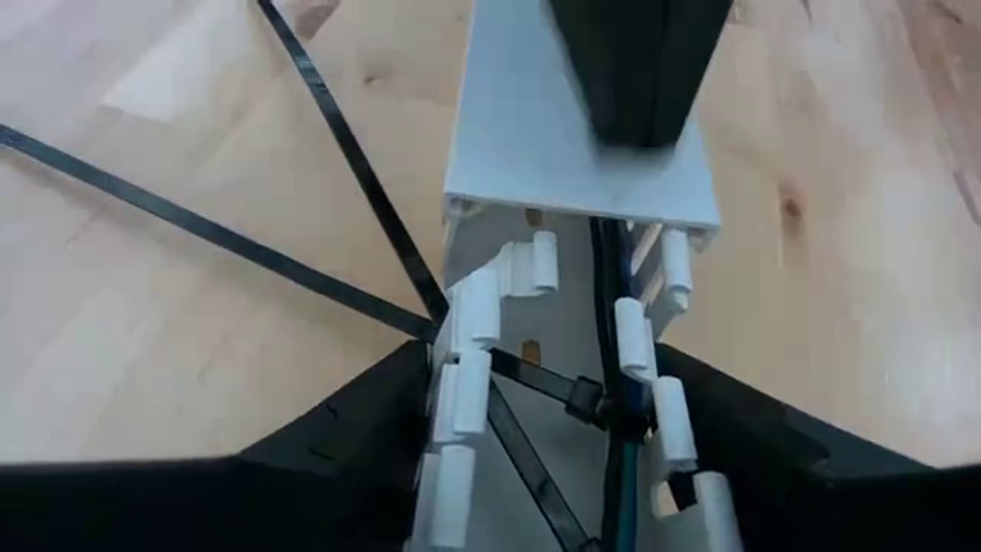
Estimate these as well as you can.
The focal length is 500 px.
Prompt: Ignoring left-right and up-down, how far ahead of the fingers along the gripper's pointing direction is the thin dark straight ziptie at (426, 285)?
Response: Approx. 1.1 in.

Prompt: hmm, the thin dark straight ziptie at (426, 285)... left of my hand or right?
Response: For the thin dark straight ziptie at (426, 285), it's left.

